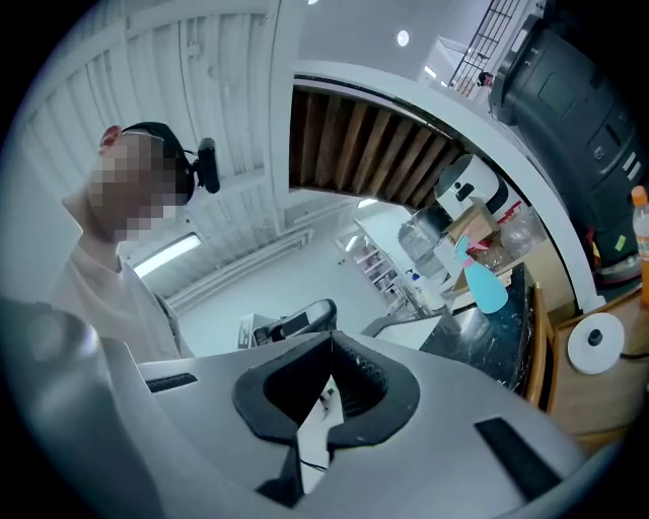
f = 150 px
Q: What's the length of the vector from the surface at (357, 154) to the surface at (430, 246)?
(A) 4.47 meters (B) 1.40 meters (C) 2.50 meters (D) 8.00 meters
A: B
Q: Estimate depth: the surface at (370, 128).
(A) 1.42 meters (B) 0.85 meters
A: A
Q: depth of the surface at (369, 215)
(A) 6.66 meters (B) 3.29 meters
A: B
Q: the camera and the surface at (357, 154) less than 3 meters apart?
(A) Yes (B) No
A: A
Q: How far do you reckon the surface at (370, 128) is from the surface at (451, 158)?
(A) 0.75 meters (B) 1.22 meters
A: B
